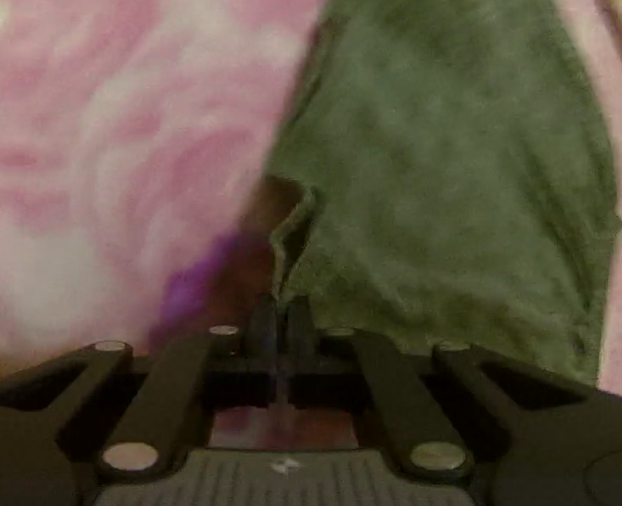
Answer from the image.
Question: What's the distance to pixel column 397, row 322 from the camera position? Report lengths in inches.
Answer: 9.0 inches

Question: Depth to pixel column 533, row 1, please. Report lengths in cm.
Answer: 42.5 centimeters

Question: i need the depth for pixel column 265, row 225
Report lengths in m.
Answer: 0.204 meters

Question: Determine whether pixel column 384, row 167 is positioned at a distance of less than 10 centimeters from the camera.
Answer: No

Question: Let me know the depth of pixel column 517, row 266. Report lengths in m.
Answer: 0.325 meters

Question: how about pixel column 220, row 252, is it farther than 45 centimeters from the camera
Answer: No

